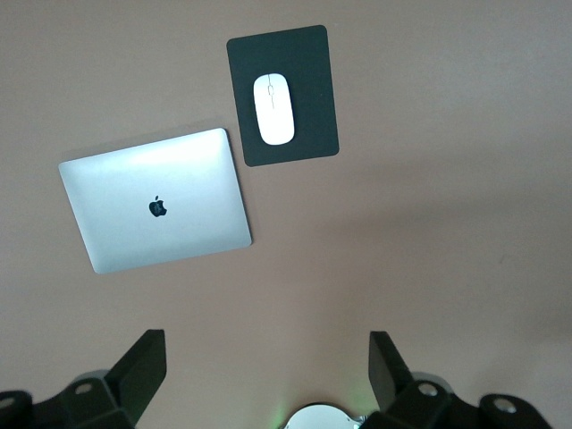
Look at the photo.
Prompt: With the camera turned upside down around its lens axis, which side of the white mouse at (274,109) would the closed silver laptop at (156,209) be on, right or left?
Response: Right.

Prompt: Suppose the white mouse at (274,109) is moved to where the closed silver laptop at (156,209) now sits. Which way does it go in the image, right or left?
Response: Left.

